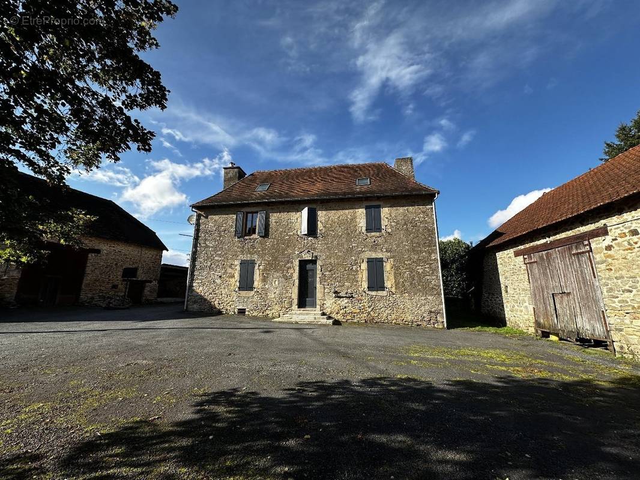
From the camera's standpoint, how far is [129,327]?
326 inches

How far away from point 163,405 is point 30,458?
1.12 m

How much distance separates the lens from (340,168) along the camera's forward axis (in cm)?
1496

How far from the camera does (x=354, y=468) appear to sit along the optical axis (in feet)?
7.03

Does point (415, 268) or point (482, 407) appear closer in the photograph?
point (482, 407)

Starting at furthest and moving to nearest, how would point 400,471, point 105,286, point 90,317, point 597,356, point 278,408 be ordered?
point 105,286
point 90,317
point 597,356
point 278,408
point 400,471

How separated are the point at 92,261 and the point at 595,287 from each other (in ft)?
70.2

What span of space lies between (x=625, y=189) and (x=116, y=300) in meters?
22.1

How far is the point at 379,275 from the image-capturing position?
36.3ft

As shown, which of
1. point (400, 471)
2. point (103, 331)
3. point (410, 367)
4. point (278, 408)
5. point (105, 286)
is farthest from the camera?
point (105, 286)

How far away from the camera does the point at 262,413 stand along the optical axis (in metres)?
3.01

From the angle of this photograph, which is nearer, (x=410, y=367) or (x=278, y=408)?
(x=278, y=408)

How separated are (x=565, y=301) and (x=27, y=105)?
12.5 metres

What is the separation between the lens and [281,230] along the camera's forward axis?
12.3m

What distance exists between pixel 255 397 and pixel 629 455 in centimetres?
394

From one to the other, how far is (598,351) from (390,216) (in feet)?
24.5

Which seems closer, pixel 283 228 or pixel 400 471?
pixel 400 471

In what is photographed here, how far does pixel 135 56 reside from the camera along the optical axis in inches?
155

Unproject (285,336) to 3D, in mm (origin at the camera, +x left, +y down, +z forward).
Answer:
(996, 2798, 7449)

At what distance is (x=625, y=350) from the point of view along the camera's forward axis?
611 cm

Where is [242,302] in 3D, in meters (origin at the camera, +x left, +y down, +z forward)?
(3.59, 2.90, 11.93)

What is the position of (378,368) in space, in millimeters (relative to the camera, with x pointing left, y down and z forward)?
(-1085, 2387, 4785)

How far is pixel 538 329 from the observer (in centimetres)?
865
